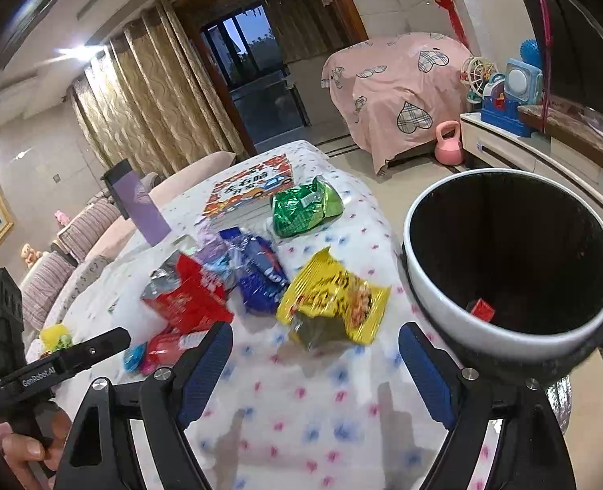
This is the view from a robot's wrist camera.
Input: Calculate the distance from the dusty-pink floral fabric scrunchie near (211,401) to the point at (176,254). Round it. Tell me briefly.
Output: This photo doesn't show any dusty-pink floral fabric scrunchie.
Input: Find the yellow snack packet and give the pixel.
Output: (337,299)
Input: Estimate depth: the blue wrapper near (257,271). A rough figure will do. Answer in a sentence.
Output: The estimated depth of the blue wrapper near (257,271) from the camera is 202mm.
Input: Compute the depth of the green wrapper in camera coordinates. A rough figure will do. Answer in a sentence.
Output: The distance between the camera and the green wrapper comes out to 277mm.
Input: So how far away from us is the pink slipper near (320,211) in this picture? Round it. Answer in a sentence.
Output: This image doesn't seem to have a pink slipper in it.
